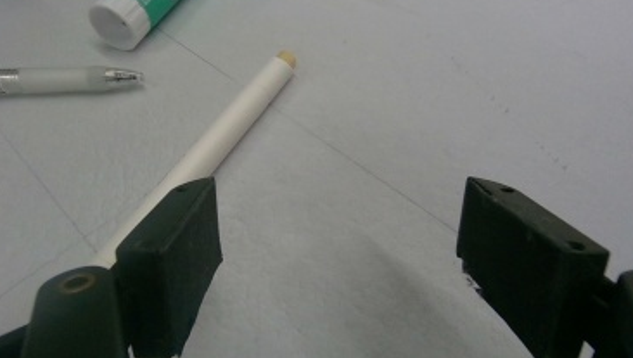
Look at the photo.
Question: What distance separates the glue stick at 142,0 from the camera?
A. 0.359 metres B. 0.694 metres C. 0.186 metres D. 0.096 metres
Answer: C

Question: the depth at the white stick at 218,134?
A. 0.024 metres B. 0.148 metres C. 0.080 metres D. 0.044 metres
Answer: B

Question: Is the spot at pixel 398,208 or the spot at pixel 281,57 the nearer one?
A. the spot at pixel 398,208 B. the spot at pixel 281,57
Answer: A

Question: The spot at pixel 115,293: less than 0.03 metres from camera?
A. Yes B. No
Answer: B

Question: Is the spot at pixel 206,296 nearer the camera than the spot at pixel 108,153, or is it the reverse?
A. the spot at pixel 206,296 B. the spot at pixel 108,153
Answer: A

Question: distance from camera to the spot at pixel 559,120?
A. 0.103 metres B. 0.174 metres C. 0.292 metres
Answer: B

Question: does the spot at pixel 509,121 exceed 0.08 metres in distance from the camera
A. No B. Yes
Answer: B

